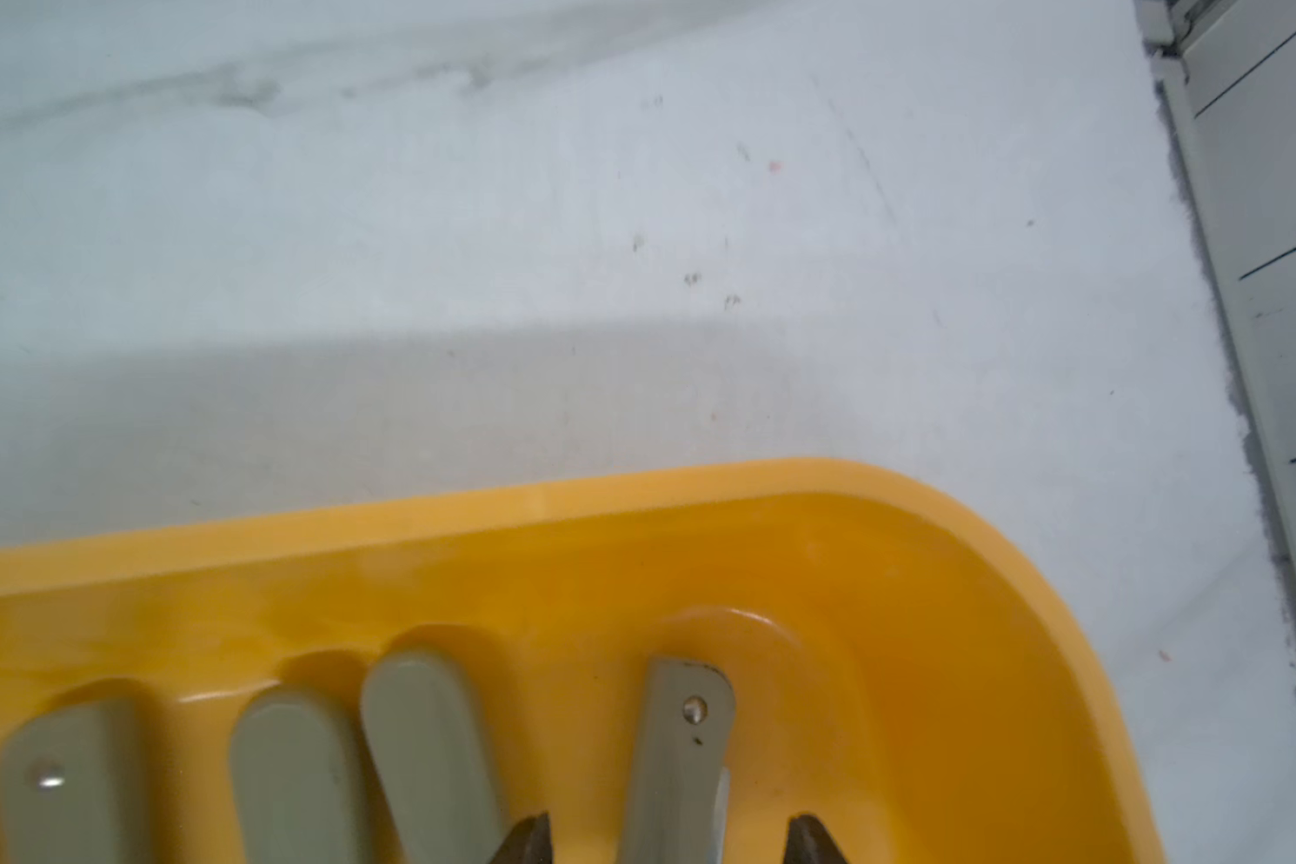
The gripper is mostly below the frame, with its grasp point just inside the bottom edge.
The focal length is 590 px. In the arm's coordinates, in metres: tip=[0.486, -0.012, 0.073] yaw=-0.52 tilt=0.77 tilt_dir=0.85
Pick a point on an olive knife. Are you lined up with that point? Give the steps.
Olive knife: pixel (683, 716)
Where the gripper would land, going straight down: (644, 814)
Gap right in the image ≈ 0.008 m
Gap up in the image ≈ 0.018 m
Image right, in the arm's axes = (cos(yaw), sin(yaw)) = (cos(-0.52), sin(-0.52)) = (0.868, -0.497)
Image up, in the arm's axes = (-sin(yaw), cos(yaw)) = (0.497, 0.868)
Move = gap right × image right + gap up × image up = 0.008 × (0.868, -0.497) + 0.018 × (0.497, 0.868) = (0.016, 0.012) m
New position = tip + move = (0.486, -0.012) + (0.016, 0.012) = (0.502, 0.000) m
Length of the move = √(0.016² + 0.012²) = 0.02000 m
Lined up (within 0.02 m)? 0.02000 ≥ 0.02, so no
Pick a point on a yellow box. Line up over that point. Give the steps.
Yellow box: pixel (941, 538)
Where the gripper would land, going straight down: (644, 814)
Gap right in the image ≈ 0.040 m
Gap up in the image ≈ 0.046 m
Image right, in the arm's axes = (cos(yaw), sin(yaw)) = (cos(-0.52), sin(-0.52)) = (0.868, -0.497)
Image up, in the arm's axes = (-sin(yaw), cos(yaw)) = (0.497, 0.868)
Move = gap right × image right + gap up × image up = 0.040 × (0.868, -0.497) + 0.046 × (0.497, 0.868) = (0.058, 0.020) m
New position = tip + move = (0.486, -0.012) + (0.058, 0.020) = (0.544, 0.008) m
Length of the move = √(0.058² + 0.020²) = 0.061 m
Lined up before the move (within 0.02 m)? 0.061 ≥ 0.02, so no
